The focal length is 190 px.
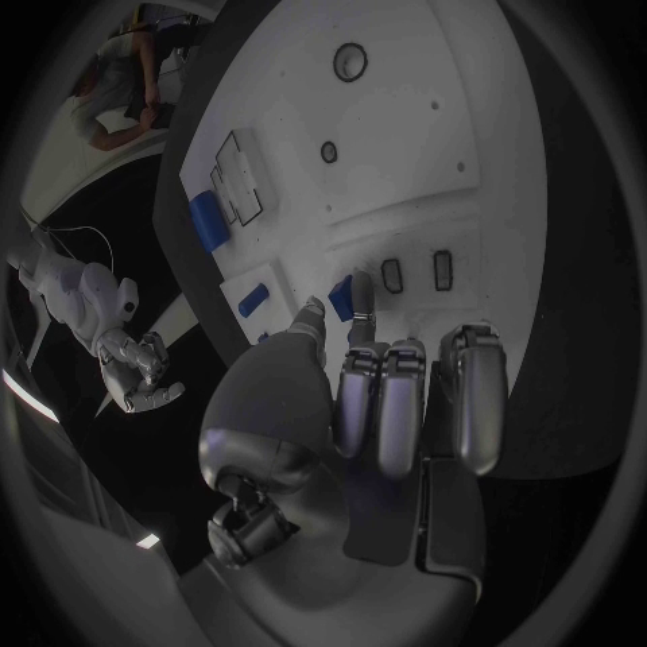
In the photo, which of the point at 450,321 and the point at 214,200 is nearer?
the point at 450,321

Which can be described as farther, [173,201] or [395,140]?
[173,201]

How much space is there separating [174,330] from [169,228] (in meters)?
1.214

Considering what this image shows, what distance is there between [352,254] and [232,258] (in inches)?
7.32

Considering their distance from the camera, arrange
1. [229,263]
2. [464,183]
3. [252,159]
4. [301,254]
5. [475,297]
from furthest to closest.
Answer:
[229,263], [301,254], [252,159], [475,297], [464,183]

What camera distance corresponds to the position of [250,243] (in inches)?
7.97

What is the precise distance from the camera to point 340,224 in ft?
0.451

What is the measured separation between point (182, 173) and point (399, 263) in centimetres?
32.2

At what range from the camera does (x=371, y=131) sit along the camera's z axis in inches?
3.33

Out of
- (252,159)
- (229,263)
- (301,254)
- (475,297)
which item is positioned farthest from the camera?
(229,263)

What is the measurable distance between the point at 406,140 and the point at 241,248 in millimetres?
206

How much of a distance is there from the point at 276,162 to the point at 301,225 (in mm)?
51

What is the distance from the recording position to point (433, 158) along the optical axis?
76 mm

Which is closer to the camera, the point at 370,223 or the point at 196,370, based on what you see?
the point at 370,223

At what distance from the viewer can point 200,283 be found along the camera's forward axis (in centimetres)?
36.8

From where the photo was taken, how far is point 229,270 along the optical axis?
0.256 m

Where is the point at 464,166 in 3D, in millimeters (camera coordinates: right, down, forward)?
(75, -69, 69)

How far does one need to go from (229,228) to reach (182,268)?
31.7cm

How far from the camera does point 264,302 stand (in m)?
0.227

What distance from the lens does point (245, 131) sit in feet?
0.390

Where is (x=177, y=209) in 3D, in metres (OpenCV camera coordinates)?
(-0.295, -0.182, 0.267)

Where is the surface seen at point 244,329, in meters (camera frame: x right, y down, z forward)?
(-0.143, 0.008, 0.304)

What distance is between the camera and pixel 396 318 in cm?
15.7
